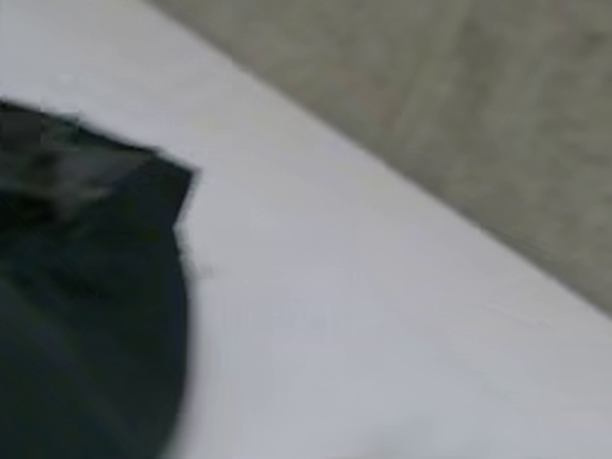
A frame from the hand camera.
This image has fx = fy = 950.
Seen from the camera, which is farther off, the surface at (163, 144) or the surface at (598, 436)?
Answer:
The surface at (163, 144)
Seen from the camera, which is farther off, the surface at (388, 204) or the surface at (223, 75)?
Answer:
The surface at (223, 75)
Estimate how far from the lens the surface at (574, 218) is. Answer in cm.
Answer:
Approx. 64.0 cm
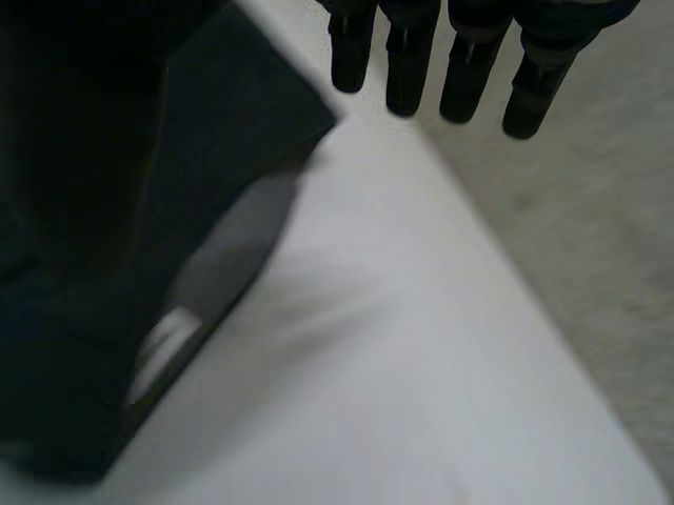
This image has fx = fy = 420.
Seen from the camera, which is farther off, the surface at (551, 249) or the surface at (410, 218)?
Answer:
The surface at (551, 249)
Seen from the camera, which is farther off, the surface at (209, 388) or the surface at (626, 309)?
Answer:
The surface at (626, 309)
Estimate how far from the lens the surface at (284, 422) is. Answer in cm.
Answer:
Approx. 25.1 cm
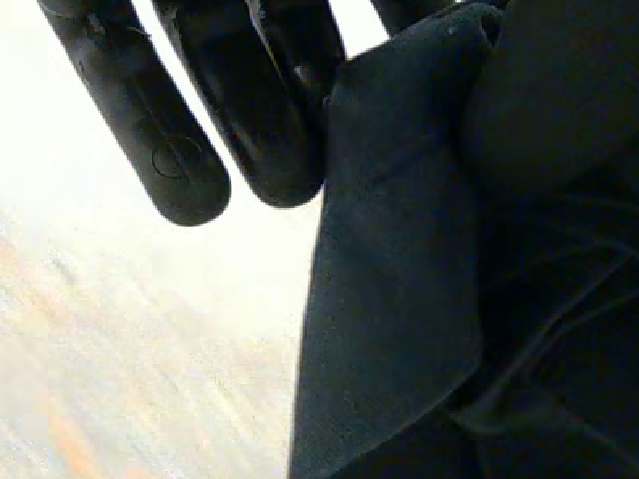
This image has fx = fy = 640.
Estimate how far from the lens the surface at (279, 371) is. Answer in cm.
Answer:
Approx. 56.3 cm
